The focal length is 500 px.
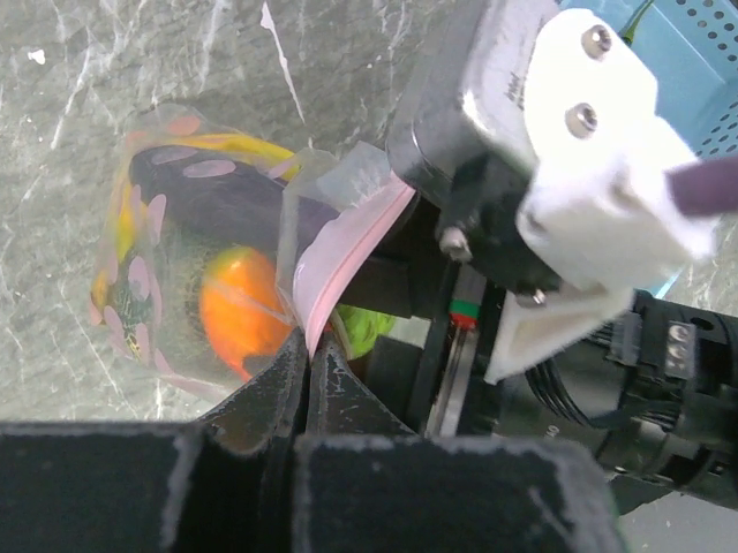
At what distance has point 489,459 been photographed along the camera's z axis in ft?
0.11

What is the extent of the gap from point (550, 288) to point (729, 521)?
0.61 meters

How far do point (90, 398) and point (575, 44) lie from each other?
1.357 feet

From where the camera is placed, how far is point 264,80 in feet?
1.32

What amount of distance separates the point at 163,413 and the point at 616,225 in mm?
404

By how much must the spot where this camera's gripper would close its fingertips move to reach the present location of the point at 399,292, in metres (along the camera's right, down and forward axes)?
(0.027, -0.012, 0.043)

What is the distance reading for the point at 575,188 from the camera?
0.07 m

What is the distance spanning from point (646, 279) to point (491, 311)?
0.06 metres

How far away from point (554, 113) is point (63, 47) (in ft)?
1.36

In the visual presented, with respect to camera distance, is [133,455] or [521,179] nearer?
[133,455]

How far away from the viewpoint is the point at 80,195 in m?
0.37

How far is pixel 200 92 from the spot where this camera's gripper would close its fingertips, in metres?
0.32

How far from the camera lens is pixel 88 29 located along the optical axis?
14.45 inches

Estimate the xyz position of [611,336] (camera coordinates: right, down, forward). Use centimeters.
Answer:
(6.6, 1.7, 14.0)

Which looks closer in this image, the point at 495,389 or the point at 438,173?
the point at 438,173

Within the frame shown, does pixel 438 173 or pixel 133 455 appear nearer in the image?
pixel 133 455

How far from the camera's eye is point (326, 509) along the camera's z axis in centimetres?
3.1

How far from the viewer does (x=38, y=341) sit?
14.55 inches

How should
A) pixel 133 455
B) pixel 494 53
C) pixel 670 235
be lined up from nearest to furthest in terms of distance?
1. pixel 133 455
2. pixel 670 235
3. pixel 494 53

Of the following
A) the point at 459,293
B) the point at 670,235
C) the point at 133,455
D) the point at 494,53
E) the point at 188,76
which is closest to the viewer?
the point at 133,455

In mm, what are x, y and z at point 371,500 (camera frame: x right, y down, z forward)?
(0, 14, 31)

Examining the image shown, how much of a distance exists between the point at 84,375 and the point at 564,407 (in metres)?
0.37

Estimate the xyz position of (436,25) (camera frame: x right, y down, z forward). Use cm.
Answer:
(5.6, -20.9, 41.8)

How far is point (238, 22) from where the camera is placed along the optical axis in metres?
0.39

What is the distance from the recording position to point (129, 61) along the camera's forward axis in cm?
37.6

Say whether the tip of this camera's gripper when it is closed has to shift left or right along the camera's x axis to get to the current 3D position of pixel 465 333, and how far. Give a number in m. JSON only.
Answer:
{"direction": "right", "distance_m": 0.040}

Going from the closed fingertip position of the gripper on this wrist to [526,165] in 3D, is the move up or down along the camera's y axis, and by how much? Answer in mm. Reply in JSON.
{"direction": "up", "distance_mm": 35}
